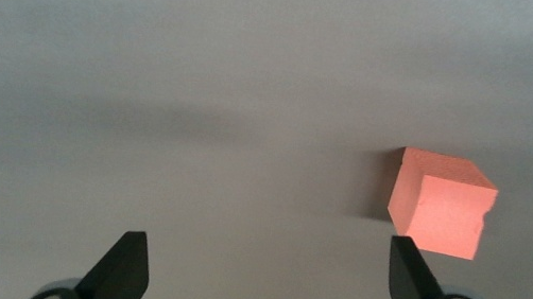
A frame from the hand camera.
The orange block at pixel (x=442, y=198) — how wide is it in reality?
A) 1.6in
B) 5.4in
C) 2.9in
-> C)
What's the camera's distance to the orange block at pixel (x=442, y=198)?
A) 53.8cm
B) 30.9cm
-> B)
